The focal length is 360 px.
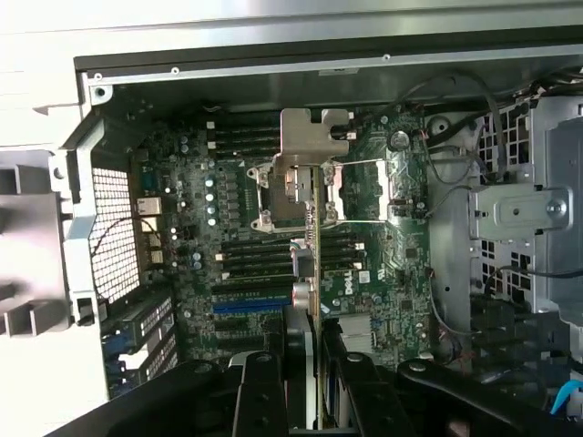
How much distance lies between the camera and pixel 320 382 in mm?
129

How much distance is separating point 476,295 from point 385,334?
107 mm

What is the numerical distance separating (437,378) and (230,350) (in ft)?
1.11

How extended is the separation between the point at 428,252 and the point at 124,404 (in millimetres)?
369

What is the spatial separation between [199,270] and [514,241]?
1.059ft

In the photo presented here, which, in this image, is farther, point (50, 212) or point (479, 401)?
point (50, 212)

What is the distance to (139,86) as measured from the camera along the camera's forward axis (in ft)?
0.79

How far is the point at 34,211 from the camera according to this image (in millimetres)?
396

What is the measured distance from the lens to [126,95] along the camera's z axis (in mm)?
277

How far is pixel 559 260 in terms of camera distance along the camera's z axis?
32.2 centimetres

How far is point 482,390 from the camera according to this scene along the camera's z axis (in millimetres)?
89

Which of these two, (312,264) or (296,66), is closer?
(312,264)

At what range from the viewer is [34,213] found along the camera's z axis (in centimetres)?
39.6

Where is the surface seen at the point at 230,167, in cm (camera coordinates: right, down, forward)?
(-6.4, -5.9, 38.3)

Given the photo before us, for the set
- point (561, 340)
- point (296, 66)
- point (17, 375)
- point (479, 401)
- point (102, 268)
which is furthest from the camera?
point (17, 375)

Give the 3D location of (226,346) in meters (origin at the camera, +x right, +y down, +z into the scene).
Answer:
(-0.072, 0.138, 0.399)

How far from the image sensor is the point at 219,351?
1.312 feet

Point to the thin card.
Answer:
(316, 227)
